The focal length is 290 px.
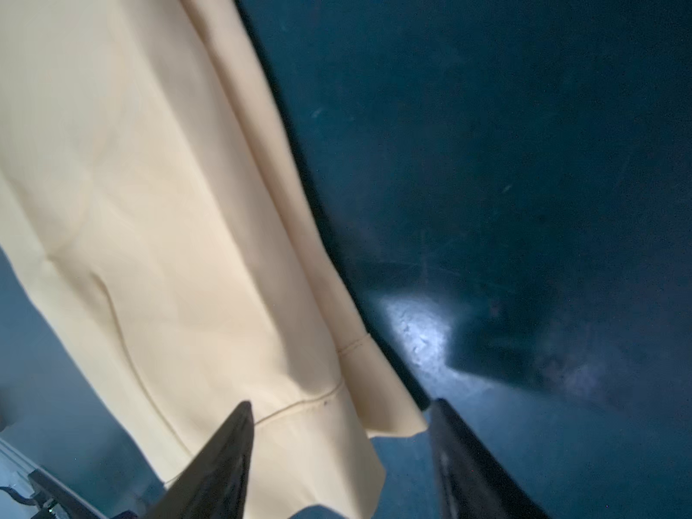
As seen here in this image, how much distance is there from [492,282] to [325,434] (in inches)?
2.90

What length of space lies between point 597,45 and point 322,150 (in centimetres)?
8.0

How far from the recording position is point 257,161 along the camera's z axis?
0.369 ft

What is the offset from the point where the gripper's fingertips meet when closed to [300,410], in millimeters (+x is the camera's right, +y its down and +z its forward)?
(-12, 1, 7)

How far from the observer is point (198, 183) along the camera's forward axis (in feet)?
0.315

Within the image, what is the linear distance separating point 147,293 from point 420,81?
13.6 cm

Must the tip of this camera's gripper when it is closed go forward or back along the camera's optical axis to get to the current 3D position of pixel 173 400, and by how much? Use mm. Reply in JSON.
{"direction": "forward", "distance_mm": 42}

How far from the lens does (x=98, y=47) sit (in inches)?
4.02

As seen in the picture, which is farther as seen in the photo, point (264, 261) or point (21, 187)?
point (21, 187)

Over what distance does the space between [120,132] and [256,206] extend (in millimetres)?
62

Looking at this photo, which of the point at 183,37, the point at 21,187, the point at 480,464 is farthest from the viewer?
the point at 21,187

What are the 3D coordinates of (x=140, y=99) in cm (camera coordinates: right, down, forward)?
(-7.2, -5.3, 9.9)

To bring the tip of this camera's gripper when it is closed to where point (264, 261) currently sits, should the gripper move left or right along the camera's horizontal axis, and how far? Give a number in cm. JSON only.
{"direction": "left", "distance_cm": 2.4}

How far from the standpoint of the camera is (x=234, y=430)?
0.078 m

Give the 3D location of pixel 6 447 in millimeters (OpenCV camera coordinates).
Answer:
(-594, 306, 501)

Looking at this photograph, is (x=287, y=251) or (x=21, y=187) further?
(x=21, y=187)

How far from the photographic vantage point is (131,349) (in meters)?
0.142

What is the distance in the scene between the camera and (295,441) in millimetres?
107

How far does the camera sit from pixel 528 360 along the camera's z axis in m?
0.100

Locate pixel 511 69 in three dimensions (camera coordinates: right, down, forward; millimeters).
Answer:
(45, -48, 79)

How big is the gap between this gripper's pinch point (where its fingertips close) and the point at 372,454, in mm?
26

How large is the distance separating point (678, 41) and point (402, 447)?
5.92 inches

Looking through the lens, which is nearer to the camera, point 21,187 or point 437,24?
point 437,24

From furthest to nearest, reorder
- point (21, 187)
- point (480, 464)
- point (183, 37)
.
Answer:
1. point (21, 187)
2. point (183, 37)
3. point (480, 464)

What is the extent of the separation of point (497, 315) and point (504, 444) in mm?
50

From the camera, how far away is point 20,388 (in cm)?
36.1

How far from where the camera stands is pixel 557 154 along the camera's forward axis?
0.081m
